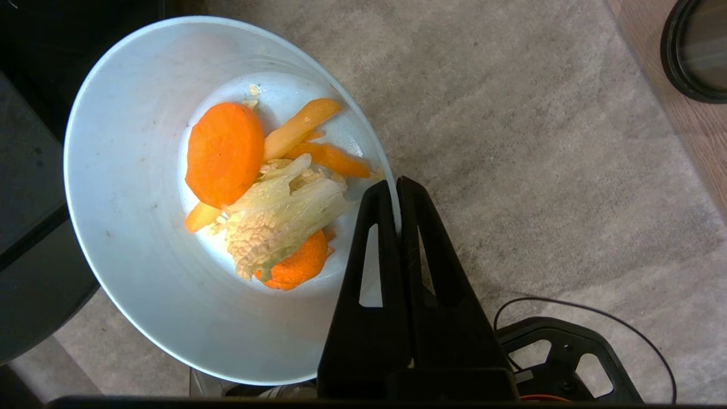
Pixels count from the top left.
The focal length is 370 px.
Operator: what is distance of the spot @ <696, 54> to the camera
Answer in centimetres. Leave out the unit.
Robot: 62.0
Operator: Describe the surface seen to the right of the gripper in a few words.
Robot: Mottled grey-beige surface
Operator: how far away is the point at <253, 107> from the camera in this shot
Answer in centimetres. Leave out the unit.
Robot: 14.7
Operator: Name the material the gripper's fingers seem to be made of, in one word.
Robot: Plastic
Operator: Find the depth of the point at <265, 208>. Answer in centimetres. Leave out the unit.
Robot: 13.8
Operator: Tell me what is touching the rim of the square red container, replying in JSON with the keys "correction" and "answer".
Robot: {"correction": "The container is round and white, not square and red.", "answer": "black gripper fingers"}
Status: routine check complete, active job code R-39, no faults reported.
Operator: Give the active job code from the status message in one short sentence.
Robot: The active job code is R-39.
